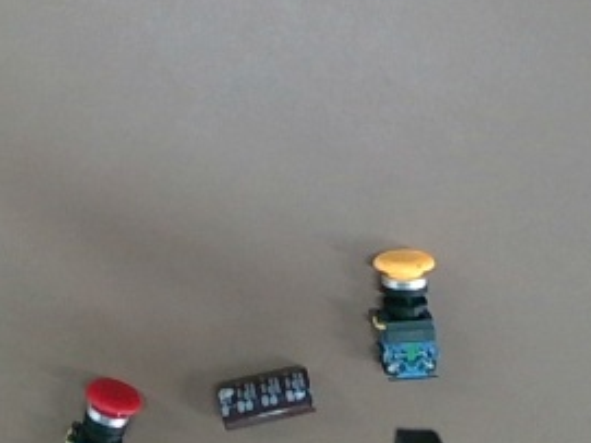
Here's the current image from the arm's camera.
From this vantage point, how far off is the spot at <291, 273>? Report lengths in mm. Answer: Somewhere near 577 millimeters.
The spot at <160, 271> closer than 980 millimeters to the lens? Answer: yes
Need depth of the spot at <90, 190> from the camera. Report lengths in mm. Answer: 557 millimeters from the camera.
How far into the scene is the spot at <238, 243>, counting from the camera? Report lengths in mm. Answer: The depth is 571 millimeters.
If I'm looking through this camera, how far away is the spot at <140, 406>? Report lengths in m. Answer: It's 0.585 meters away.
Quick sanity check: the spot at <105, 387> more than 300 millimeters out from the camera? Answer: yes
